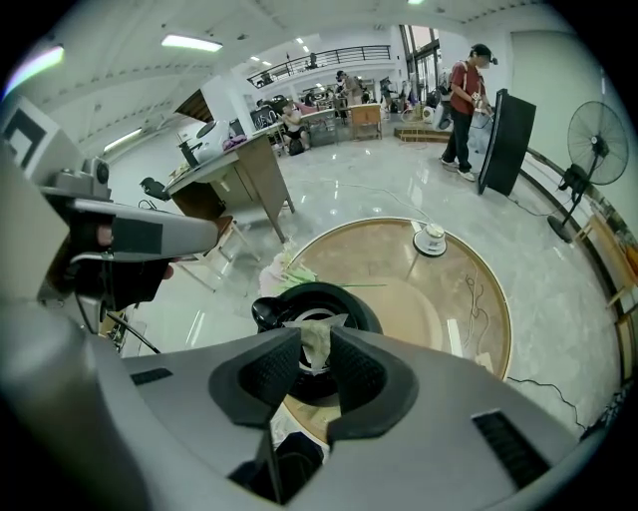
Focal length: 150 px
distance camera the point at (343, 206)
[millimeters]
1303 mm
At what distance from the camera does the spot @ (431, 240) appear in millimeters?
310 mm
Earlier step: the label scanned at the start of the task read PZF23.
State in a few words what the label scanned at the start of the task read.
It read PZF23.
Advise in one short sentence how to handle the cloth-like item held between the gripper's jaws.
Grip it gently but firmly so it doesn't slip out or tear.
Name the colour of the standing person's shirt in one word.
Red
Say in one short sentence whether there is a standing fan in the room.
Yes, there is a standing fan on the right.
